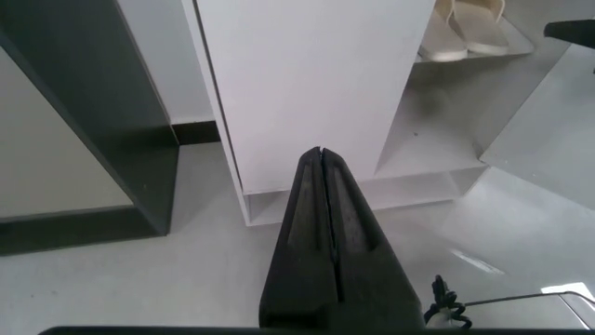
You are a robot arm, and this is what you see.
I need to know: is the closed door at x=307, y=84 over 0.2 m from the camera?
yes
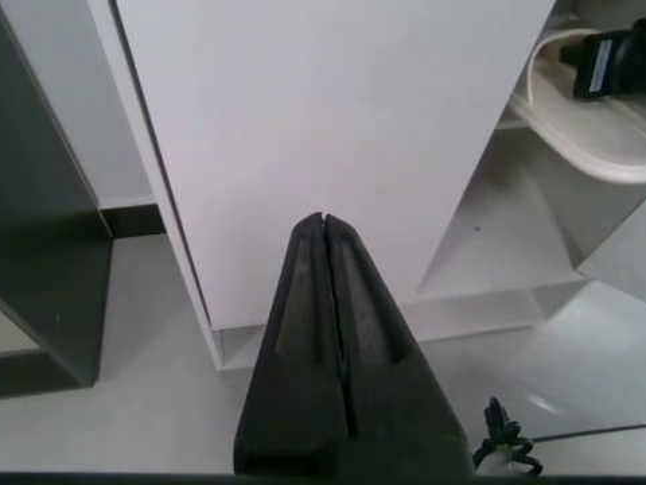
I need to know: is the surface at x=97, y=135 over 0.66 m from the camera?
no
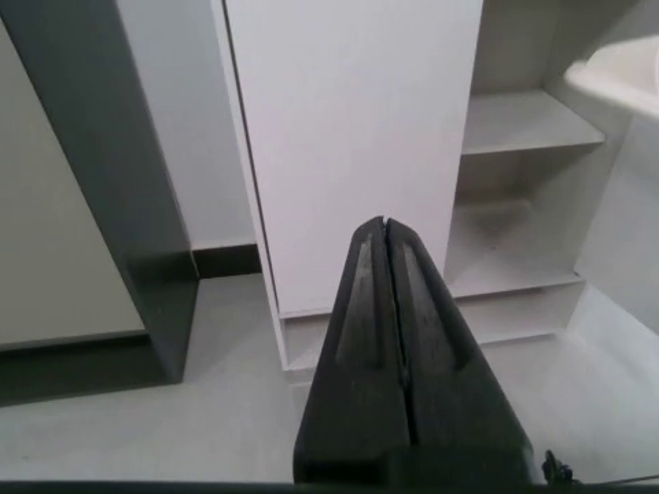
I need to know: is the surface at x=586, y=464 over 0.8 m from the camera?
no
